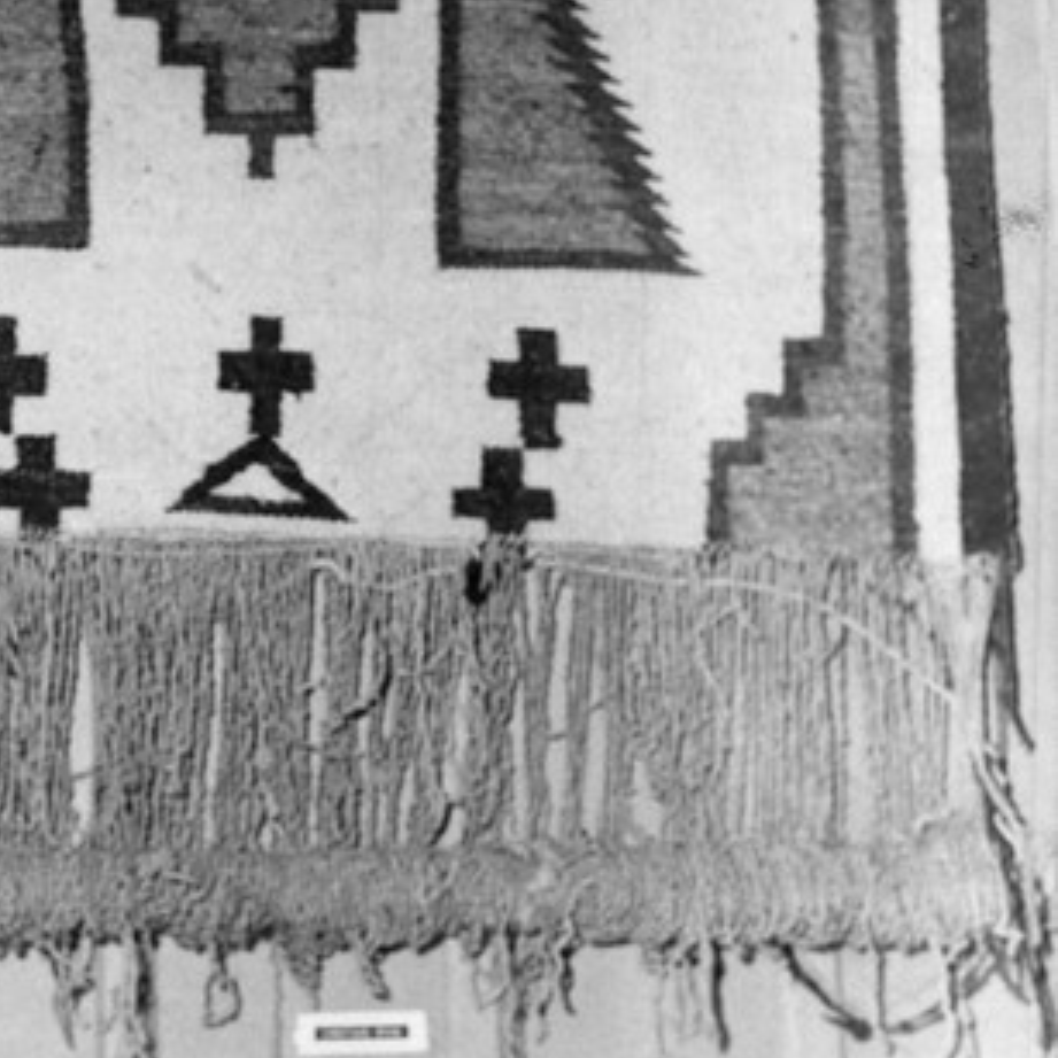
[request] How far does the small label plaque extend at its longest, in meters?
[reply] 0.07 meters
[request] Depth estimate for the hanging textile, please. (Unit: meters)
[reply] 1.65 meters
